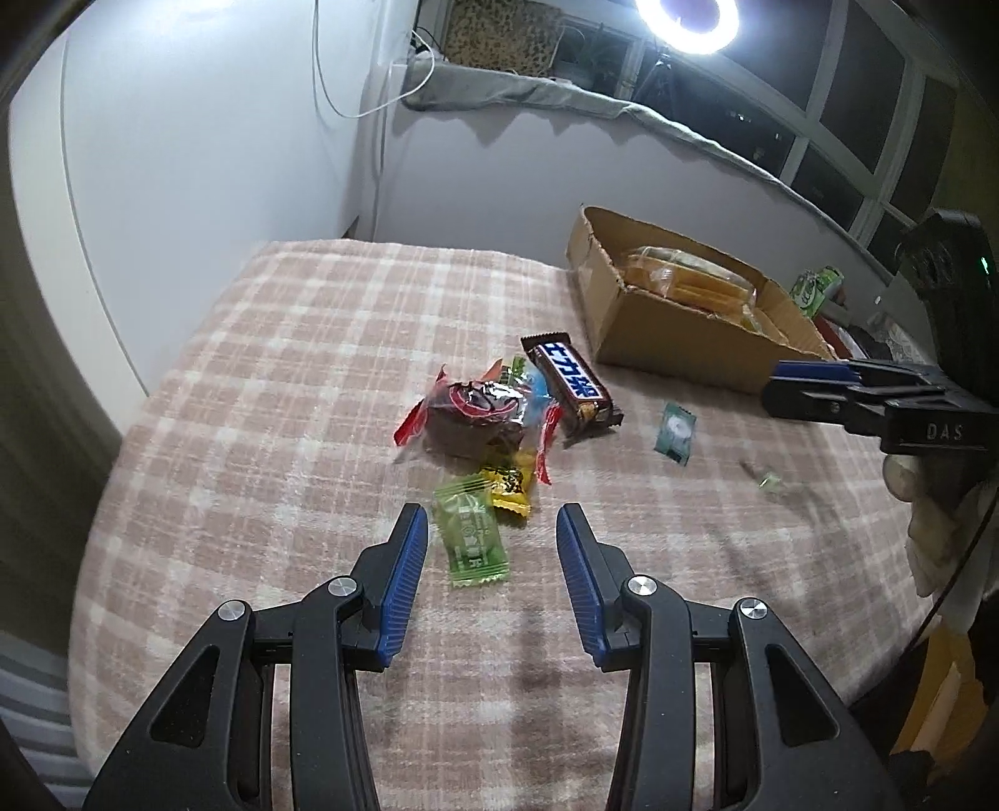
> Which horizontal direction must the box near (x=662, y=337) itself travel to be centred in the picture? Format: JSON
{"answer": "left"}
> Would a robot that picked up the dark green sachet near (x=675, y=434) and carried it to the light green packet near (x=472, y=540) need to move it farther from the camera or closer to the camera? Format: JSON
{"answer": "closer"}
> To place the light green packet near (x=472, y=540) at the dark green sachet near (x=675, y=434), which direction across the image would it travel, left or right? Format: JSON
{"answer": "right"}
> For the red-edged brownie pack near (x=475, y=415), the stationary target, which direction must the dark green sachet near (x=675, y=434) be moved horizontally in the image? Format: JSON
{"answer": "left"}
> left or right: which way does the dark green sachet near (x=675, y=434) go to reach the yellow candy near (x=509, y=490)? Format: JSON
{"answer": "left"}
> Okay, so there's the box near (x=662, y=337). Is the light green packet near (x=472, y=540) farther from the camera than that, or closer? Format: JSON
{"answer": "closer"}
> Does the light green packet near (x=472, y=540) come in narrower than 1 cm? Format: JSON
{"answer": false}
